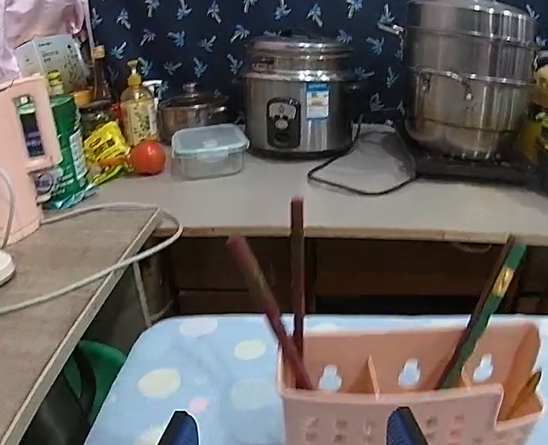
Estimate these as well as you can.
Operator: Quick one: depth of the spot at x=194, y=244? Round it.
Robot: About 87 cm
Operator: Which of the spot at x=106, y=440 or the spot at x=59, y=297 is the shorter distance from the camera?
Robot: The spot at x=106, y=440
Operator: Is it more than 30 cm from the camera to the spot at x=226, y=436?
Robot: Yes
Operator: How far does the camera sit from the spot at x=8, y=414? Round it.
Robot: About 34 cm
Operator: Camera distance of the spot at x=161, y=331? Round it.
Robot: About 55 cm
Operator: In three-dimensional space, how far apart are the spot at x=194, y=244 and the spot at x=106, y=440? Round it.
Robot: About 51 cm
Operator: what is distance of the spot at x=21, y=288 to the camera
Round it.
Robot: About 53 cm
